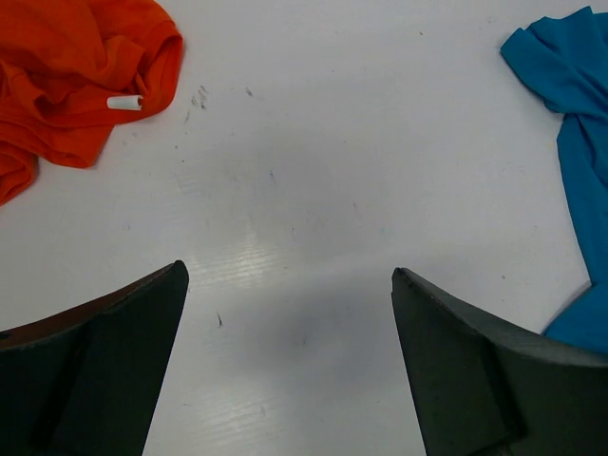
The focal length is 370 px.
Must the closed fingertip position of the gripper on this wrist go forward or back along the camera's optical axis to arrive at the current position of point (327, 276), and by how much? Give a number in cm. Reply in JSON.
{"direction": "forward", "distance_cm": 20.4}

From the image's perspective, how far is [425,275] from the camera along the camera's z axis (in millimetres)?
361

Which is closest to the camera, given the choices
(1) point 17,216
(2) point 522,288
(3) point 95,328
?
(3) point 95,328

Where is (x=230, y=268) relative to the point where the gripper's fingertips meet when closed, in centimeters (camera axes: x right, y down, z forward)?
(-6.1, 1.8, 19.7)

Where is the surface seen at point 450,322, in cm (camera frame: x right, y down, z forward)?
(3.7, 2.3, 9.1)

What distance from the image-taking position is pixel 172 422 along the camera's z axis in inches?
12.73

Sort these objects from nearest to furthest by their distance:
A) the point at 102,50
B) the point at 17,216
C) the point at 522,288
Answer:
the point at 102,50 → the point at 17,216 → the point at 522,288

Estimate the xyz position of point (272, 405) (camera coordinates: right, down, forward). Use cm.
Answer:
(-2.7, 15.7, 33.2)

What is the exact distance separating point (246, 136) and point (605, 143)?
1.212ft

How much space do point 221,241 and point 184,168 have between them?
8.0 centimetres

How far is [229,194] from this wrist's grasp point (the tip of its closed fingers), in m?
0.223

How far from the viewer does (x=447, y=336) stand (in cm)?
9.2

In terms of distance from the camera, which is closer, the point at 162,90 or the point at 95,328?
the point at 95,328

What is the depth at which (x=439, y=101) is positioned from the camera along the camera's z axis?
38.9cm

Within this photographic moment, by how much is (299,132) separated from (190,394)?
265 millimetres

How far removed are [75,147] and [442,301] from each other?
0.355 m

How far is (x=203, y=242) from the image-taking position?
348 millimetres

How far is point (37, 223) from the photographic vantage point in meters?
0.338

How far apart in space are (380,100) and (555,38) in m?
0.205

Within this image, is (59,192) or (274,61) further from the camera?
(274,61)

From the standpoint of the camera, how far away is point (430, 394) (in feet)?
0.340

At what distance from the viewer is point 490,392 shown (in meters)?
0.071

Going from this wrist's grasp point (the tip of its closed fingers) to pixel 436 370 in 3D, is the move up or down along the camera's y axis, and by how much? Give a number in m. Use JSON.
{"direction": "down", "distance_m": 0.020}

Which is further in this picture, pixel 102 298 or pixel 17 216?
pixel 17 216

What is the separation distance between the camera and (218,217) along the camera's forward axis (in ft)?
1.156

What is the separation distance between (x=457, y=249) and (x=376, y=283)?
0.293 feet

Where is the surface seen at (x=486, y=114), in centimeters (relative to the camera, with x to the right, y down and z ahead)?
(19.5, -12.3, 39.1)
